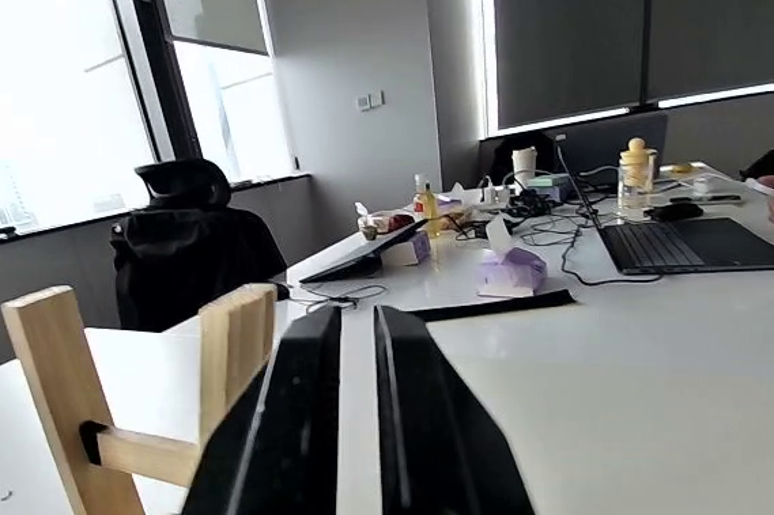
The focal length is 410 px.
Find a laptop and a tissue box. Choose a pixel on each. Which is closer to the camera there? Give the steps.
Laptop: at (703, 243), depth ≈ 77.2 cm
Tissue box: at (414, 250), depth ≈ 99.7 cm
Depths: 77.2 < 99.7
Closer to the camera: laptop
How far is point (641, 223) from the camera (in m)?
0.984
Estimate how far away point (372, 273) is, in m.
1.002
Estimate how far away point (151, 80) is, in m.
1.922
